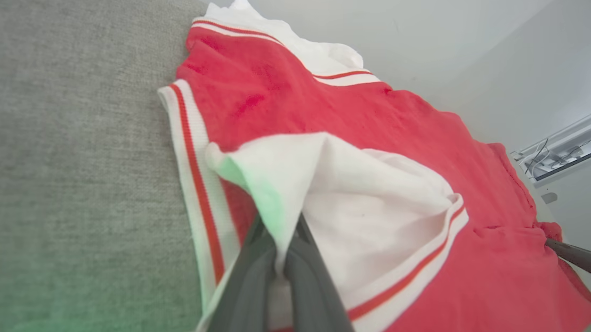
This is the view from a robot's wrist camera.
(1) Range to the spot at column 49, row 264? Report lengths in inches.
Solution: Estimated at 2.8 inches.
(2) Estimate the distance between the camera and the spot at column 46, row 197. Report lengths in inches.
Solution: I'd say 3.0 inches.
(3) At what distance from the camera does the spot at column 159, row 77 appear? Report lengths in inches.
Solution: 4.7 inches.
(4) distance camera the spot at column 177, row 49
Report lengths in inches.
Solution: I'd say 5.4 inches.
